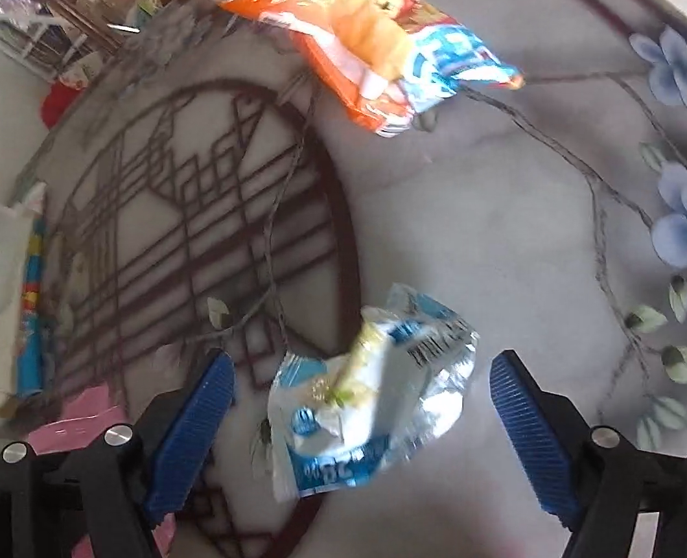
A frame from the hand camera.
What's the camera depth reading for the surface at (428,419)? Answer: 0.131 m
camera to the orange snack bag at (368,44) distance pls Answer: 0.151 m
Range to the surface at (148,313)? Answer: 0.252 m
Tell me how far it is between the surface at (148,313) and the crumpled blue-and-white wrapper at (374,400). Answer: 0.191 m
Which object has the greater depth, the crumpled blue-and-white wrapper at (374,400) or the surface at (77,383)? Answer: The surface at (77,383)
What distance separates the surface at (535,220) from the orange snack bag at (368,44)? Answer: 0.105 m
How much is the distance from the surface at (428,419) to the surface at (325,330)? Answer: 0.071 m
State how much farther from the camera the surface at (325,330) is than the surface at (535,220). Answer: 0.034 m
